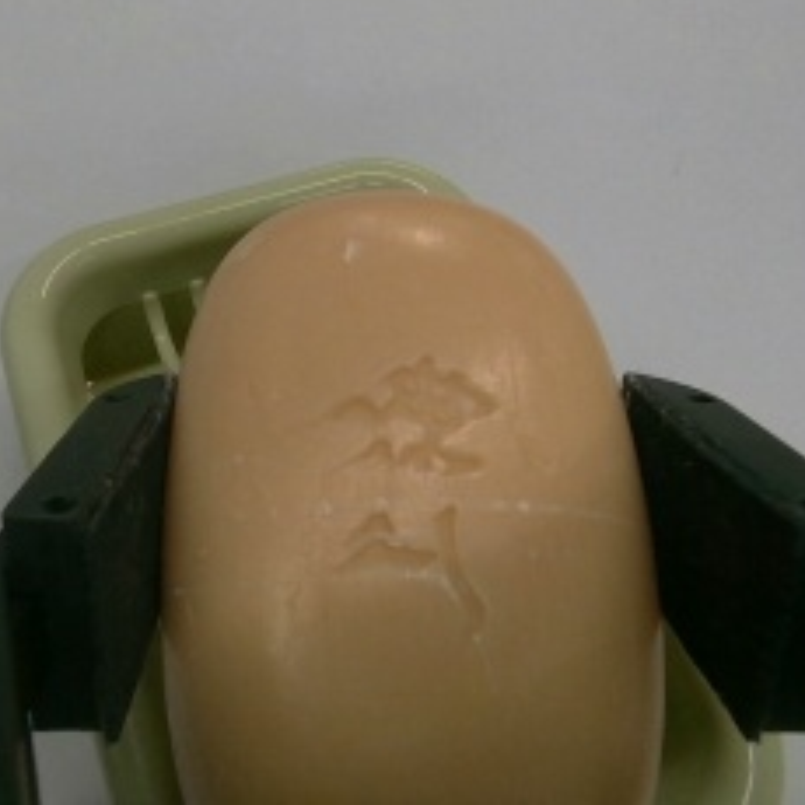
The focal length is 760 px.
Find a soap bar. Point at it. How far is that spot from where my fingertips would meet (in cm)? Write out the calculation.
Where the fingertips would meet: pixel (383, 435), depth ≈ 11.4 cm
Soap bar: pixel (414, 624), depth ≈ 7.1 cm
Forward = object depth − fingertip depth = 7.1 − 11.4 = -4.3 cm
Right of the fingertips ≈ -0.1 cm
Down from the fingertips ≈ 1.5 cm
Distance = √(forward² + right² + down²) = √((-4.3)² + (-0.1)² + 1.5²) = 4.6 cm
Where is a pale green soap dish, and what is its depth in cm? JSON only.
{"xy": [103, 299], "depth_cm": 13.0}
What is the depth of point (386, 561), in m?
0.07
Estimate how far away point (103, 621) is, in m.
0.07
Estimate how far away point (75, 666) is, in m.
0.07
